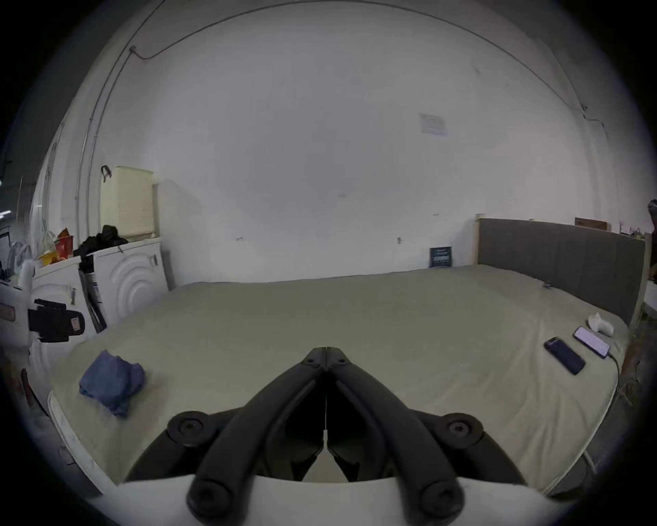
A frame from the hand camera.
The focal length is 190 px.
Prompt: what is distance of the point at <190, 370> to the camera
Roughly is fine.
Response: roughly 35 cm

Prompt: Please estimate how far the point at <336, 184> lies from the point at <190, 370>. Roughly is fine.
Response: roughly 108 cm

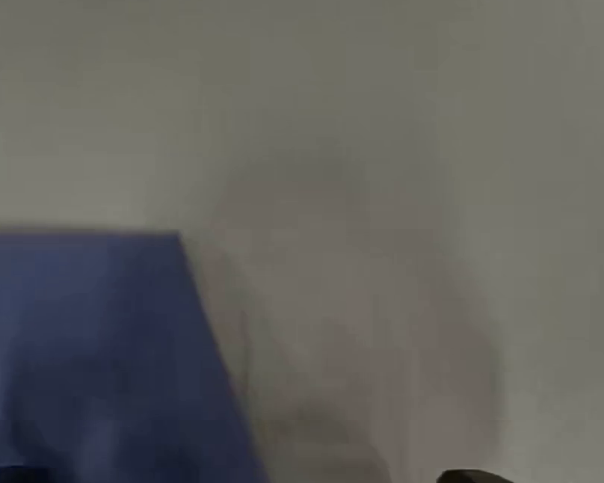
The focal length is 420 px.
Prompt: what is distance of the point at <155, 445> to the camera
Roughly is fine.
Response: roughly 10 cm

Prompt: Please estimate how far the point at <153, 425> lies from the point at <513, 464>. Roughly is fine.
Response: roughly 11 cm

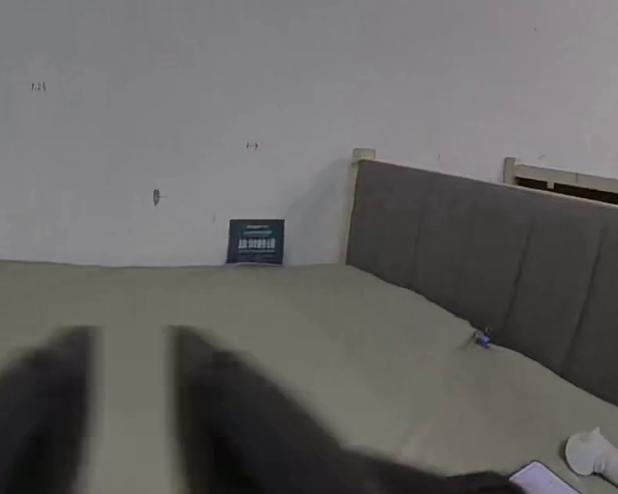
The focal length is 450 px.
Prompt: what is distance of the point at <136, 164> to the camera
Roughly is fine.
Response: roughly 111 cm

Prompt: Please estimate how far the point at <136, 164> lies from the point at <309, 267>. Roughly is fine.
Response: roughly 57 cm

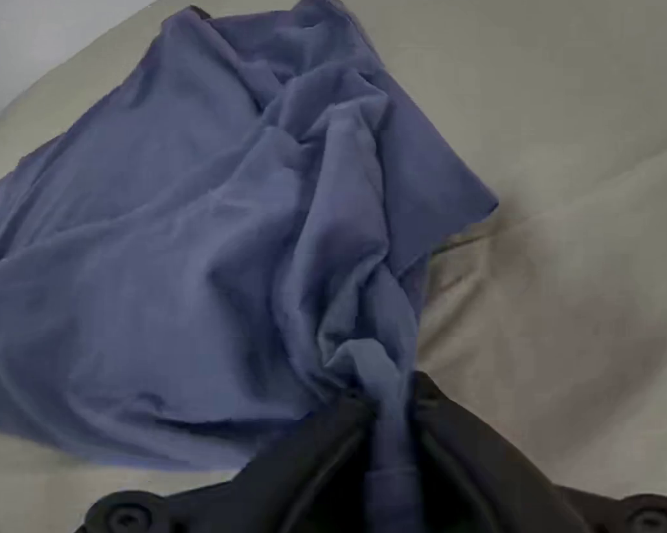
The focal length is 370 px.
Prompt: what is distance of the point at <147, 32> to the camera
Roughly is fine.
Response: roughly 50 cm

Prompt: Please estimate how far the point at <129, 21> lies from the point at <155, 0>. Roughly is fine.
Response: roughly 9 cm

